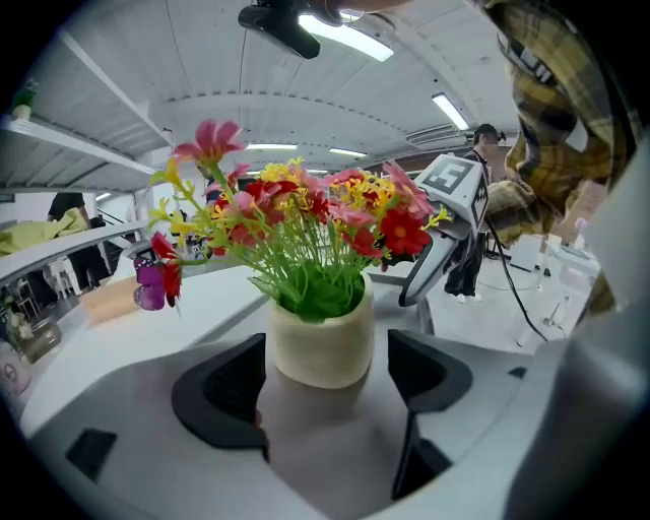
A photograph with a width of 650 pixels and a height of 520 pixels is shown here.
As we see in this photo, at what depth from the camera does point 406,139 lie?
3.18 meters

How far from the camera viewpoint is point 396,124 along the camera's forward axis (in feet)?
8.73

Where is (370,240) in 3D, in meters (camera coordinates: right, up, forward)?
(0.028, 0.013, 0.098)

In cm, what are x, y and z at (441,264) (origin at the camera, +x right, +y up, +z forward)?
(11.7, -0.4, 13.6)

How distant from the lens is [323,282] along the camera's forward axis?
126mm

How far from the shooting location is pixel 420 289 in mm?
135

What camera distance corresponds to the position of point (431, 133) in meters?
2.60

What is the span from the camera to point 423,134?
2766 millimetres

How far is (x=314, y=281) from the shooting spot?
0.413 feet

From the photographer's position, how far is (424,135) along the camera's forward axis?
276.3 centimetres

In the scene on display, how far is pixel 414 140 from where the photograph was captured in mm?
3077
